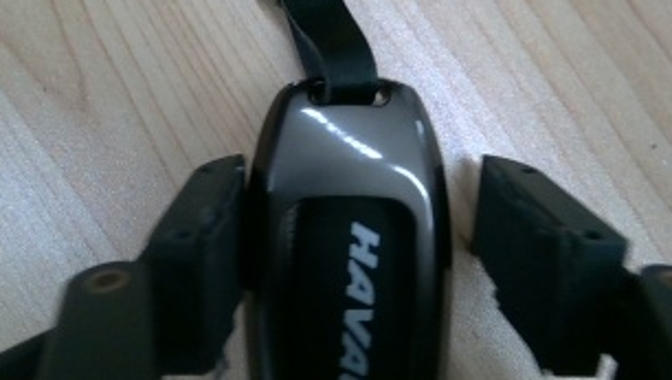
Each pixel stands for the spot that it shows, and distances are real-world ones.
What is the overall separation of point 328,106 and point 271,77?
0.115 ft

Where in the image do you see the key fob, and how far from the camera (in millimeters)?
[348,273], 78 millimeters

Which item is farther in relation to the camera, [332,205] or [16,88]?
[16,88]

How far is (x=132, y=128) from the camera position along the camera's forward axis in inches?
4.23

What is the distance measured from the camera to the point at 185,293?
0.066 meters

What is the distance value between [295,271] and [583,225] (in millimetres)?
44

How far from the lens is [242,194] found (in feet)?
0.268

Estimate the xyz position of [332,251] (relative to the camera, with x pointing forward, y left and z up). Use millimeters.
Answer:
(78, 1, -10)

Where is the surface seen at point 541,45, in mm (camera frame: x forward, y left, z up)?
(109, -47, 33)

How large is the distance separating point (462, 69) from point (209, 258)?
7.3 centimetres

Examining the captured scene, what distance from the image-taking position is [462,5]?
10.9 cm

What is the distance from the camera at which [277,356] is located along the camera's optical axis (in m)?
0.080

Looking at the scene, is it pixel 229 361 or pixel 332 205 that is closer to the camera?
pixel 332 205

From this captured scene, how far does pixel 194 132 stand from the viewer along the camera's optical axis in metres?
0.108

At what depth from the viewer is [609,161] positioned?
0.110 meters

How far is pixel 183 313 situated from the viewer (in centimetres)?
6.6
